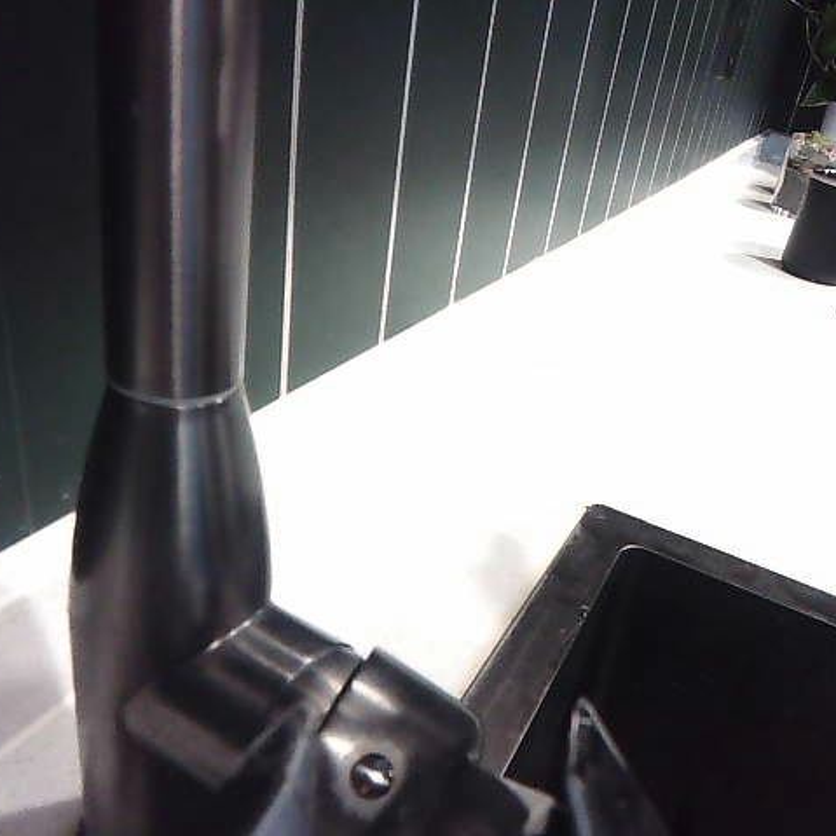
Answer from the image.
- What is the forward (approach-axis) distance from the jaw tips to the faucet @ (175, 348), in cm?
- The approach-axis offset between the TCP and the faucet @ (175, 348) is 6.2 cm.
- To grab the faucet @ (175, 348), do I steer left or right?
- In the photo, the faucet @ (175, 348) is found to the left of the gripper.
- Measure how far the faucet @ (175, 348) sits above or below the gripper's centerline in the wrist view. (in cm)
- In the tool frame, the faucet @ (175, 348)'s up/down displacement from the approach line is 2.3 cm up.
